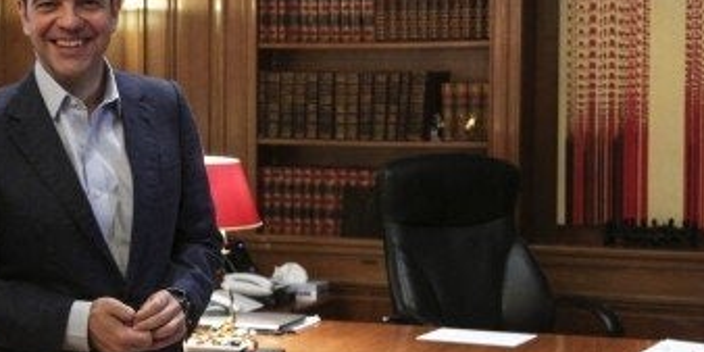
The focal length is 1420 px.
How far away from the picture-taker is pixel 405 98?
489cm

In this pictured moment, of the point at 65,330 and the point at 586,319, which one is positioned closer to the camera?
the point at 65,330

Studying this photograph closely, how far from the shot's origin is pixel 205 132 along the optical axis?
5068 millimetres

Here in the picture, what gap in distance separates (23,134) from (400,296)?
2268 mm

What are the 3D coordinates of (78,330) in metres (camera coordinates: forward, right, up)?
(1.91, -0.37, -0.21)

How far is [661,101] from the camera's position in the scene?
4742mm

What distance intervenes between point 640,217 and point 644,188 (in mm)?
98

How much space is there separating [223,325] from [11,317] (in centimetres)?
152

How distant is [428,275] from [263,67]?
1.30 meters

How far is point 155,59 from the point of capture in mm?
5116

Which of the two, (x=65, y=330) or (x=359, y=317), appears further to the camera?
(x=359, y=317)

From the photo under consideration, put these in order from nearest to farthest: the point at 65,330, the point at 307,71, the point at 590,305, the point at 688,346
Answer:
1. the point at 65,330
2. the point at 688,346
3. the point at 590,305
4. the point at 307,71

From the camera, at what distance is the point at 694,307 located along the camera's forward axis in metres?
4.61

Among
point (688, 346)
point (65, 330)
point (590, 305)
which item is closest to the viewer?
point (65, 330)

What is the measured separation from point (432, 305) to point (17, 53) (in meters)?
2.06

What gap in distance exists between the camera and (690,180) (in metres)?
4.73

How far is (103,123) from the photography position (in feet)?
6.74

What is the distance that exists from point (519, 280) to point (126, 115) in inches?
94.4

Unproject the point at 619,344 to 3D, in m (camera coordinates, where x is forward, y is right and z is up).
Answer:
(3.40, 0.63, -0.40)

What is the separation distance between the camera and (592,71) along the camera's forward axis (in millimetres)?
4808

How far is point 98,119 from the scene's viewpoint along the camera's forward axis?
205cm

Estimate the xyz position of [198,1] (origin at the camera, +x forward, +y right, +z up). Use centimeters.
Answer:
(505, -55, 62)

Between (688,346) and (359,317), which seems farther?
(359,317)
